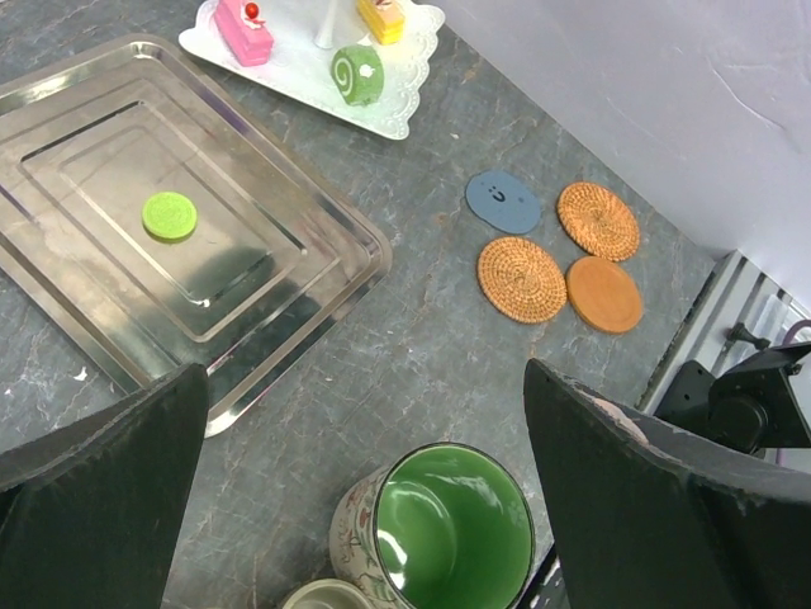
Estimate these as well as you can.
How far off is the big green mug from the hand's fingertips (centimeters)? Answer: 30.2 centimetres.
